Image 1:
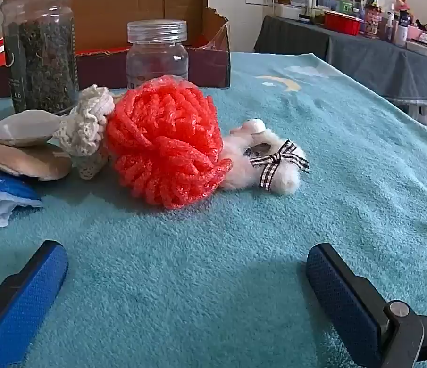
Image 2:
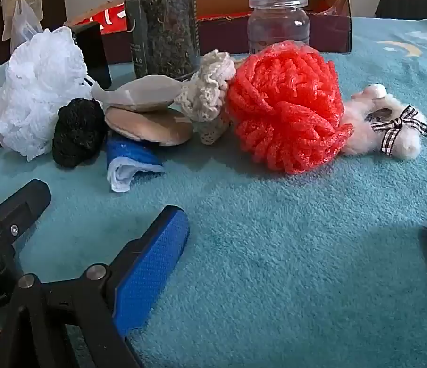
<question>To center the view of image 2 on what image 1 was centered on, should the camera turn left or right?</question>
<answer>right</answer>
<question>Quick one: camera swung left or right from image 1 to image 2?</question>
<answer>left</answer>
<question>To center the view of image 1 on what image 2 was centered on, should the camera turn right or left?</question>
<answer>left</answer>
